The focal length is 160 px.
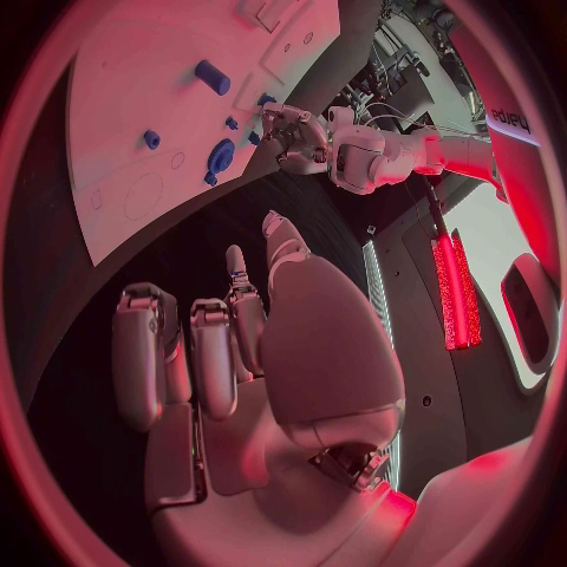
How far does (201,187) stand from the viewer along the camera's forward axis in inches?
11.11

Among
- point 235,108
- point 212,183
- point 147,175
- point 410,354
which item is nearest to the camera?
point 147,175

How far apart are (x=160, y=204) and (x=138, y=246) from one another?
8.3 centimetres

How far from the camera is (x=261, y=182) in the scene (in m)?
1.236

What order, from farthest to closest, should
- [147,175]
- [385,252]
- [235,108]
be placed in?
[385,252]
[235,108]
[147,175]

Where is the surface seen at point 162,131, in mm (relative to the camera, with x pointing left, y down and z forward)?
(130, -136, 117)

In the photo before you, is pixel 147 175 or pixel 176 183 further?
pixel 176 183

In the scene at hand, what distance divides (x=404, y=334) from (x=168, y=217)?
176.0 cm

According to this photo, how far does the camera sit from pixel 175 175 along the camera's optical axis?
191 millimetres

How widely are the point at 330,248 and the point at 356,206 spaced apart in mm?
1226

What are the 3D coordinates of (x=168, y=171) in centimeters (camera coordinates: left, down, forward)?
(15.7, -12.7, 17.2)

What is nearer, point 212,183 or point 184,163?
point 184,163

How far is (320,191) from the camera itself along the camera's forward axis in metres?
2.281

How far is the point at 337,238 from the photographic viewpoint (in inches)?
80.11

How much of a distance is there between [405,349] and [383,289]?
0.749 meters

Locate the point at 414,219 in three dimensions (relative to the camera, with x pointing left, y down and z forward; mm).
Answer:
(-2022, -775, 1808)

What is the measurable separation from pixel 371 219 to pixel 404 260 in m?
1.001

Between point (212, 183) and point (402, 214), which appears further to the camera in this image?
point (402, 214)

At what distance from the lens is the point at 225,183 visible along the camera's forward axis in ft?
1.278

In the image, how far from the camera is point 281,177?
1.535 metres

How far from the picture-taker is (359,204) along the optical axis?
2.384 metres

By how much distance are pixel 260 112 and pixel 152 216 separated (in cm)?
24.7

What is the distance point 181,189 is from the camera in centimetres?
22.9
